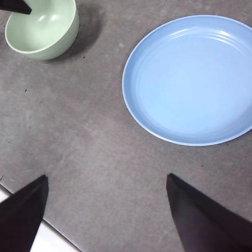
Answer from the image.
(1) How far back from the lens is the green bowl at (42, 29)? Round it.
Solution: approx. 45 centimeters
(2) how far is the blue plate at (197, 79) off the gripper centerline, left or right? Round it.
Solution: right 13 centimeters
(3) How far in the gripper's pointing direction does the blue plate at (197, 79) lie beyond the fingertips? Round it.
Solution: approx. 24 centimeters
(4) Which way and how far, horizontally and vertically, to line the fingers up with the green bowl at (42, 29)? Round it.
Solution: left 12 centimeters, then up 8 centimeters
